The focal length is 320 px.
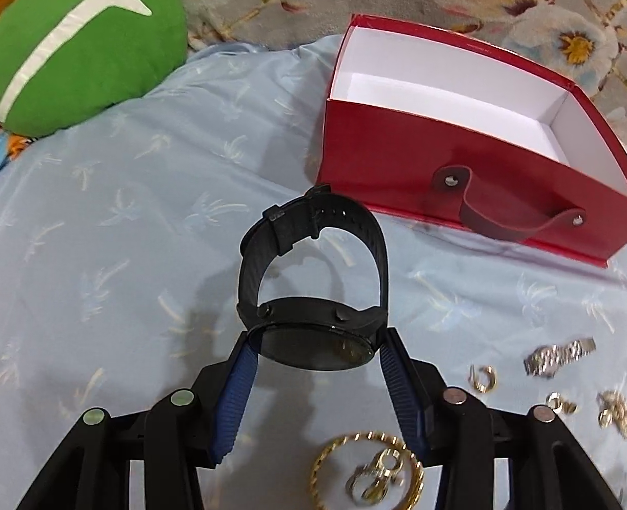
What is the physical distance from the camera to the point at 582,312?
0.199m

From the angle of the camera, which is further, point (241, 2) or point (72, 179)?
point (241, 2)

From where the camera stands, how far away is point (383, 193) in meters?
0.236

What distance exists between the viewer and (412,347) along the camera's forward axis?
0.591 ft

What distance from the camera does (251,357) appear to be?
10.6 cm

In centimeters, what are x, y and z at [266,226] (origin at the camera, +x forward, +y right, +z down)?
(13.7, -2.0, -1.2)

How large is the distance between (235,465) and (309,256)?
14.1 centimetres

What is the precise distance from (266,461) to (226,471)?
2.2 centimetres

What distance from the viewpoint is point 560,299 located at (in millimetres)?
205

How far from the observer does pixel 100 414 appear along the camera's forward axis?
0.203 ft

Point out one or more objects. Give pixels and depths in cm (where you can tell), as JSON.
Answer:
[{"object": "black wristwatch", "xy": [310, 331], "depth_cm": 9.6}, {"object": "green cushion", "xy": [75, 48]}, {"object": "open red box", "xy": [470, 162], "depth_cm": 19.1}]

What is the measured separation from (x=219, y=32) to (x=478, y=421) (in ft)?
1.889

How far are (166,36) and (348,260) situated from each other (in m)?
0.453

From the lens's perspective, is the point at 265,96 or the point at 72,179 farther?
the point at 265,96

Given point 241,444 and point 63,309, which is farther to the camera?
point 63,309

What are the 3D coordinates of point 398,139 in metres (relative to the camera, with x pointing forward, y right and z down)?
(0.191, 0.055, -0.075)

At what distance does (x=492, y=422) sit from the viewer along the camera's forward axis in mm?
64

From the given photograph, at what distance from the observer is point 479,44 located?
0.293 meters
